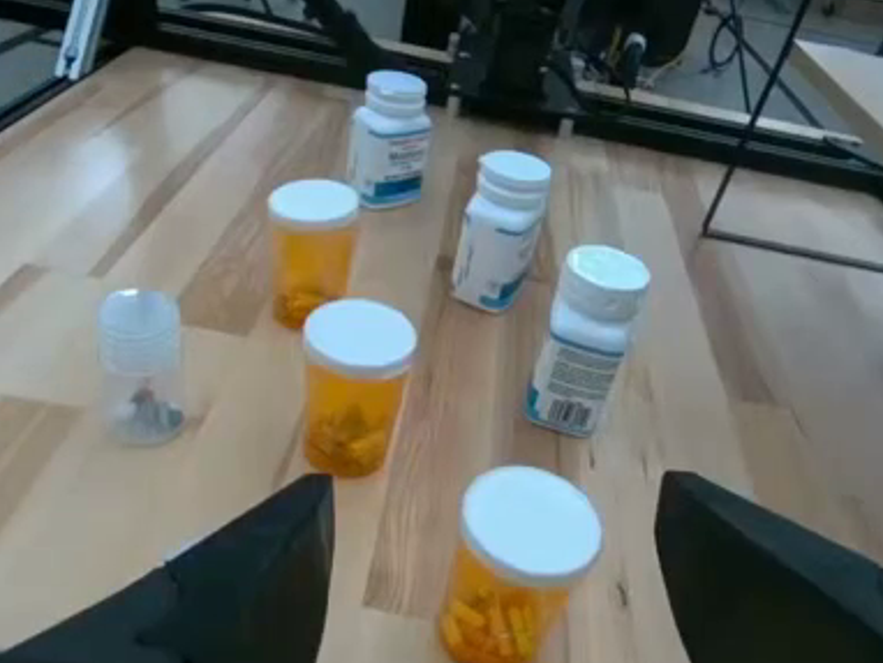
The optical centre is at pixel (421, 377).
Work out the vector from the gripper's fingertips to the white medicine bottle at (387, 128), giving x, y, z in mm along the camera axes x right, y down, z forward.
(-40, -182, 379)
